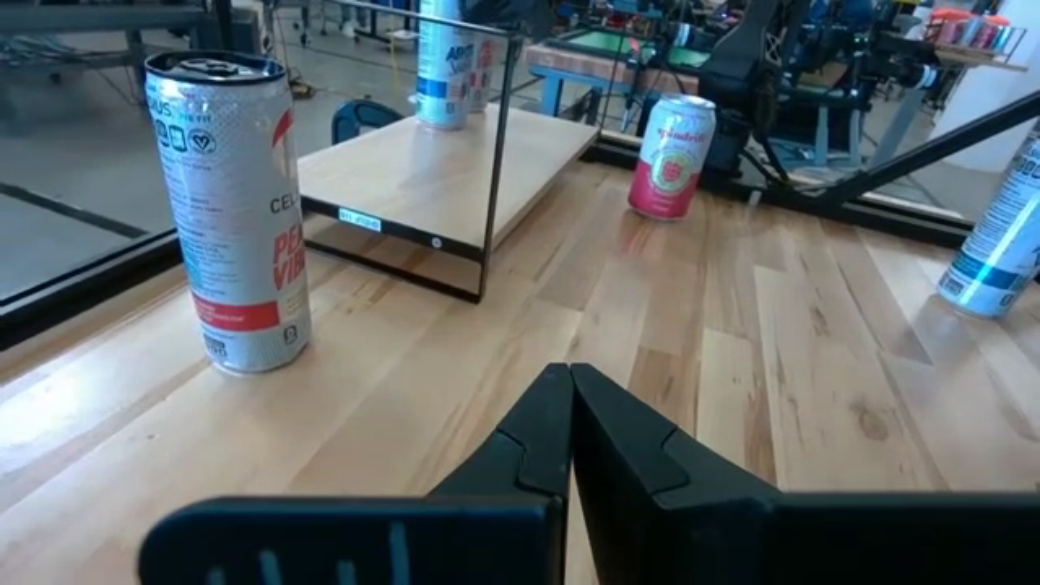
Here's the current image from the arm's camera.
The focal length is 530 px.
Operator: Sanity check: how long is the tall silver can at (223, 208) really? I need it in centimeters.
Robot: 16.2 centimeters
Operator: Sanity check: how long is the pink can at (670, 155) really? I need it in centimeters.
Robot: 12.5 centimeters
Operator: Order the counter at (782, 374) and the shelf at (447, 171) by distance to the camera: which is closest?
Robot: the counter
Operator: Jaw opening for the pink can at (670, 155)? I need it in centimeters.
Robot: 6.6 centimeters
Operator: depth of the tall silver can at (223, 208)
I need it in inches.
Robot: 9.3 inches
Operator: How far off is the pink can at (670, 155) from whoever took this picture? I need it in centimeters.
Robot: 52.8 centimeters
